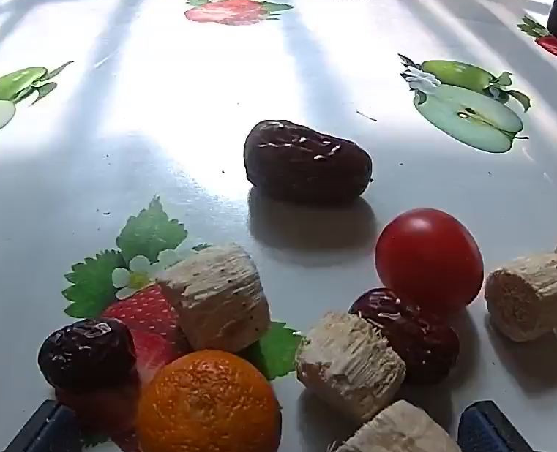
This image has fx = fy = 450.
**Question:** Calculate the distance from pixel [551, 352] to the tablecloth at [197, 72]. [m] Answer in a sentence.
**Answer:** A straight line from pixel [551, 352] to the tablecloth at [197, 72] would be 0.204m long.

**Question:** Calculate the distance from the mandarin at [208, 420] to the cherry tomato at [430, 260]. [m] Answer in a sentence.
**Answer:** A straight line from the mandarin at [208, 420] to the cherry tomato at [430, 260] would be 0.070m long.

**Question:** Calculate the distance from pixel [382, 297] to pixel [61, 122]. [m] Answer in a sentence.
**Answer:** A straight line from pixel [382, 297] to pixel [61, 122] would be 0.172m long.

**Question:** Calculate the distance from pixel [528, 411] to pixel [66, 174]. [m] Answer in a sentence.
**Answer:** A straight line from pixel [528, 411] to pixel [66, 174] would be 0.188m long.

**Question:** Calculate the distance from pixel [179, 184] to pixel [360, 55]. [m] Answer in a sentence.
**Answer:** A straight line from pixel [179, 184] to pixel [360, 55] would be 0.138m long.

